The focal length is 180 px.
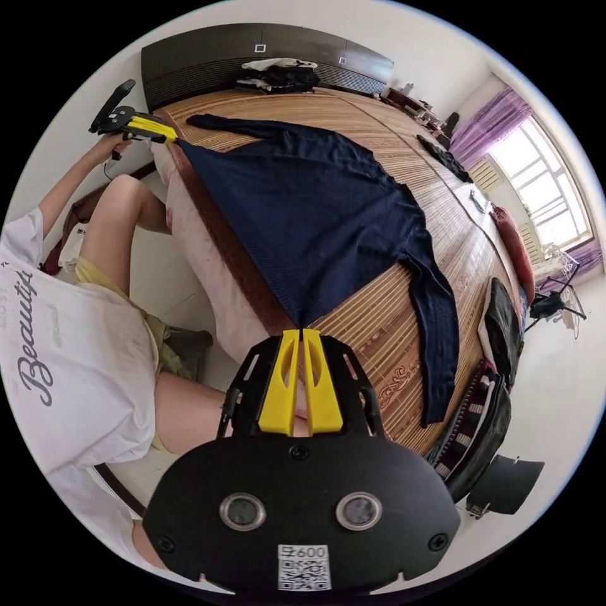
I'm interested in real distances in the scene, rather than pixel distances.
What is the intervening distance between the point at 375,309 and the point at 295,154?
1.699 feet

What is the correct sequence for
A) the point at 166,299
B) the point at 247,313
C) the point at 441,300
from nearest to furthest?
the point at 247,313
the point at 441,300
the point at 166,299

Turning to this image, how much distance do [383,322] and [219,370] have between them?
32.79 inches

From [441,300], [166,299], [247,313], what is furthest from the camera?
[166,299]

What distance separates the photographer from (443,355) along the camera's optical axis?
367 millimetres

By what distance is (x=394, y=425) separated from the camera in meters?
0.307

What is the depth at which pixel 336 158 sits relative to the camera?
464 millimetres

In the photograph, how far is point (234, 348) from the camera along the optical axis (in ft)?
1.240

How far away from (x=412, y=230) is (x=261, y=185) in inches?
18.70

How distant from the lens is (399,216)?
18.68 inches

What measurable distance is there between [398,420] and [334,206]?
0.544 metres

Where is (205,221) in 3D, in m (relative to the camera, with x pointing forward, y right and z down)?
(0.342, -0.224, -0.205)

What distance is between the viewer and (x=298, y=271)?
0.356 m

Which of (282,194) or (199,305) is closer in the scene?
(282,194)

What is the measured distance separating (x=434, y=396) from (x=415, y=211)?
0.586m

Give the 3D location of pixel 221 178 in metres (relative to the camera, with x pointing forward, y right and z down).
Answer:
(0.349, -0.208, -0.334)

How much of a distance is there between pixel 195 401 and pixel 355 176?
79.8 cm

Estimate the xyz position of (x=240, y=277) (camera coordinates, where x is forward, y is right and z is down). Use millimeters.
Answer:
(337, -125, -66)

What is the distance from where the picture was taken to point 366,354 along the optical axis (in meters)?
0.359

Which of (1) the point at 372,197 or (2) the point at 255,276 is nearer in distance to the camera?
(2) the point at 255,276

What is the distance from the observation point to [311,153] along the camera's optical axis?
0.440 m

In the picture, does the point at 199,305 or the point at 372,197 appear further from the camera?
the point at 199,305

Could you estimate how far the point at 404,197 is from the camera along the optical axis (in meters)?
0.502
